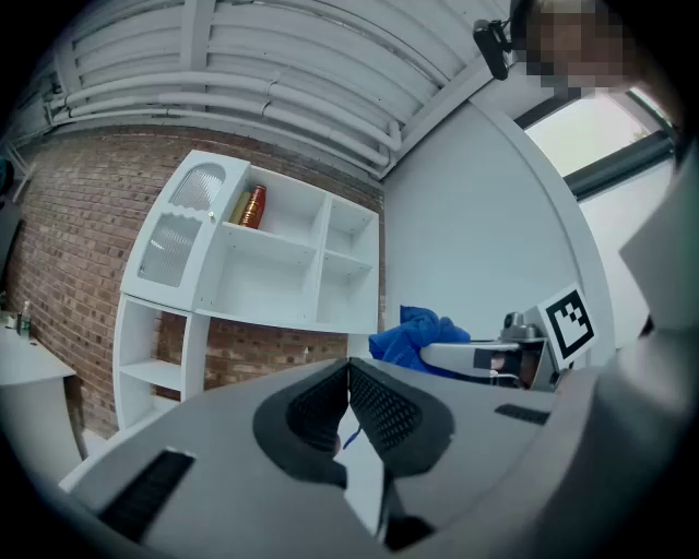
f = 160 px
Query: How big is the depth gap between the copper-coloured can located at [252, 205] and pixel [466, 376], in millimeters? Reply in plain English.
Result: Something like 507 millimetres.
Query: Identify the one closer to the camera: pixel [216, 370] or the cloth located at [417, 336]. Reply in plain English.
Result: The cloth located at [417, 336] is closest.
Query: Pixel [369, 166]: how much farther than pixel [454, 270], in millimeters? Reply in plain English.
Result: Something like 428 millimetres.
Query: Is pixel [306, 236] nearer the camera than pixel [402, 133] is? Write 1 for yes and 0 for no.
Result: 1
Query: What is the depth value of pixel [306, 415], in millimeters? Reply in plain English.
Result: The camera is 63 millimetres from pixel [306, 415].
